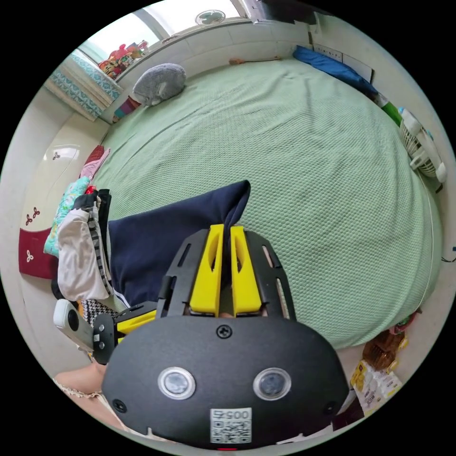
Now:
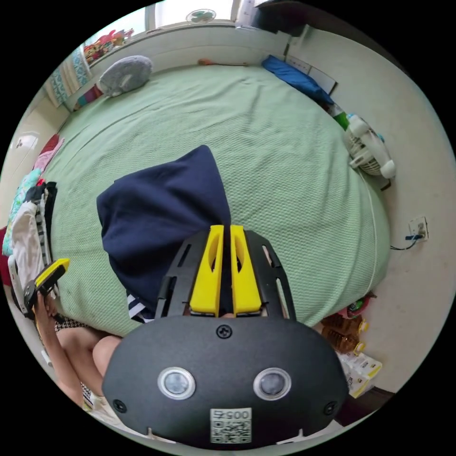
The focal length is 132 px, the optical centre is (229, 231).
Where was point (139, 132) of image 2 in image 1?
[195, 137]
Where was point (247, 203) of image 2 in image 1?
[328, 215]
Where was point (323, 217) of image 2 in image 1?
[394, 229]
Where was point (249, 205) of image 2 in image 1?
[330, 218]
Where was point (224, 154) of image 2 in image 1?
[298, 160]
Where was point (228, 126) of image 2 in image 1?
[293, 127]
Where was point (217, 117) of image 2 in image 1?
[278, 117]
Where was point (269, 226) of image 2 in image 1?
[348, 241]
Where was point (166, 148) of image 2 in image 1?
[232, 154]
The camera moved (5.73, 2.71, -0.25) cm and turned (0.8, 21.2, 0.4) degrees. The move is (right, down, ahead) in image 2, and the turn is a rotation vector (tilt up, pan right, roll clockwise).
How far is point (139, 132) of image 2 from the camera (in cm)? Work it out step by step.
Match in image 1: (195, 137)
Lens distortion: too large to triangulate
Depth by eye ≈ 27.2 cm
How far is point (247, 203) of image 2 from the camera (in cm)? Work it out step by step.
Match in image 1: (328, 215)
Lens distortion: too large to triangulate
Depth by eye ≈ 24.3 cm
